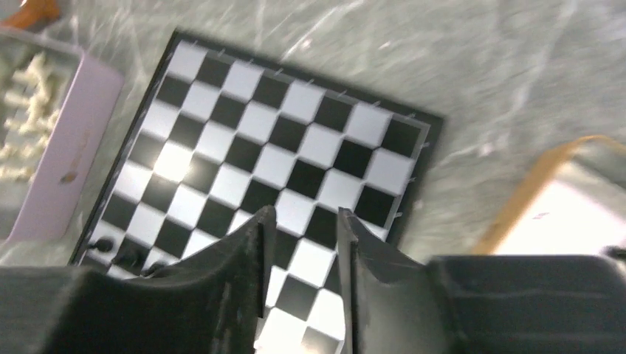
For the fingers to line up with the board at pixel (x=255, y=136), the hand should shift 5.3 centimetres left.
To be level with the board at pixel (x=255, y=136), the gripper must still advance 13.5 centimetres.
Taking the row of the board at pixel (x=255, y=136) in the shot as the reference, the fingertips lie below it.
